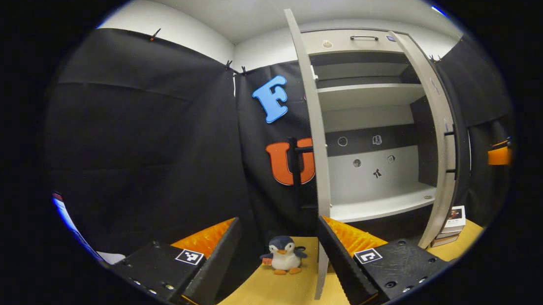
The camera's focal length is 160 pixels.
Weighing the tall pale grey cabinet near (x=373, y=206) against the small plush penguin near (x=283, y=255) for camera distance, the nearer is the tall pale grey cabinet.
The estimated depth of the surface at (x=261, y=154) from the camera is 103.9 cm.
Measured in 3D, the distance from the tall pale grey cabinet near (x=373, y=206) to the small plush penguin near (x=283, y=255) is 42.0 cm.
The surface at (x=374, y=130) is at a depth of 57.8 cm.
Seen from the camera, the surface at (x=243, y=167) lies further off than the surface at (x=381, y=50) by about 74.9 cm.
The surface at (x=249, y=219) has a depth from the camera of 99.6 cm.
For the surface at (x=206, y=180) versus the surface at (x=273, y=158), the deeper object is the surface at (x=273, y=158).
